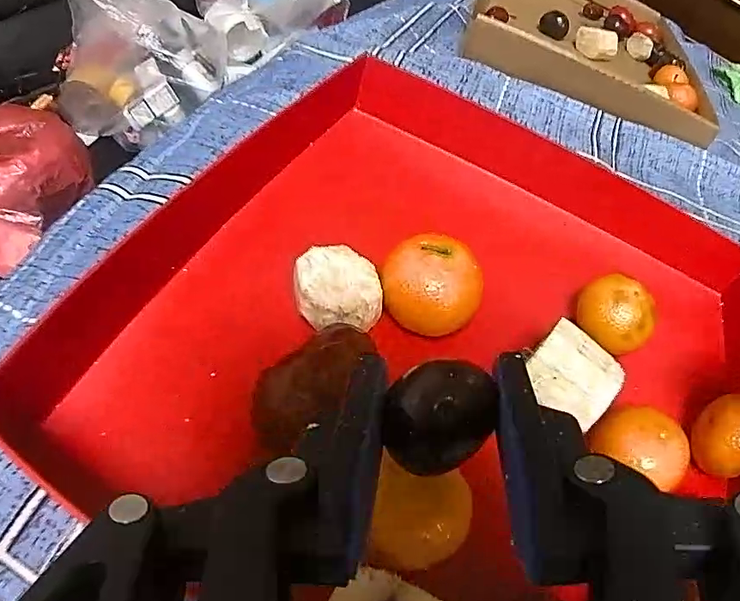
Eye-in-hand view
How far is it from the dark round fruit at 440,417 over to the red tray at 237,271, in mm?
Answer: 105 mm.
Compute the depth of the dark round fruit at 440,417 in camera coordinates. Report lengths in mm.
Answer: 109 mm.
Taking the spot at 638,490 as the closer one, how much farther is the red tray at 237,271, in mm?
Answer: 116 mm.
